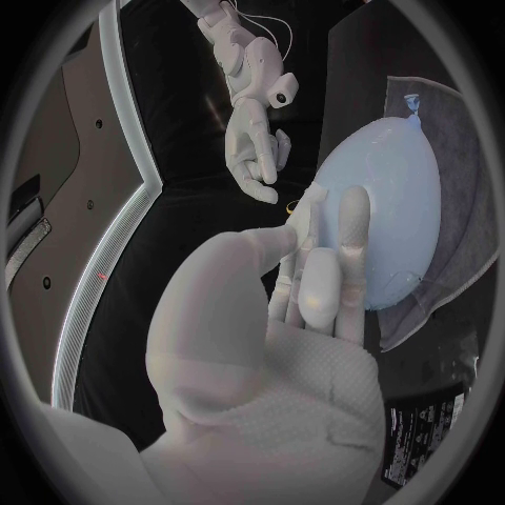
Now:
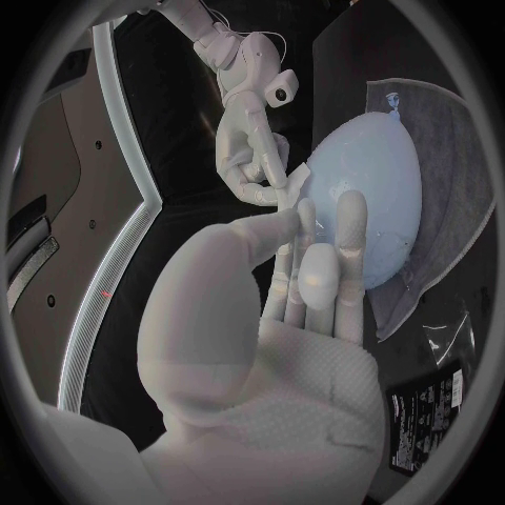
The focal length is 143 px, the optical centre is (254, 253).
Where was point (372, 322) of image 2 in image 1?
[377, 331]
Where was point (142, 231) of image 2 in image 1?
[141, 214]
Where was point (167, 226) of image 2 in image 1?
[167, 210]
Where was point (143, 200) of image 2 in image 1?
[143, 182]
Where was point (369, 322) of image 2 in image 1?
[373, 330]
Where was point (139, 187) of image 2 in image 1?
[139, 169]
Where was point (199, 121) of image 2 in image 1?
[204, 104]
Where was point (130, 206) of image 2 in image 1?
[130, 188]
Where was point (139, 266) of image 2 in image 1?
[136, 249]
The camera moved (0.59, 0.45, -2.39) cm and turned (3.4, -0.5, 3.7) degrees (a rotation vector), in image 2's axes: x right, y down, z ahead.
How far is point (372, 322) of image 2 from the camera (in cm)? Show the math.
In image 1: (377, 331)
Lens distortion: too large to triangulate
Depth by eye ≈ 20.2 cm
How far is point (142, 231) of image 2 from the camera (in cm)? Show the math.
In image 1: (141, 214)
Lens distortion: too large to triangulate
Depth by eye ≈ 122.1 cm
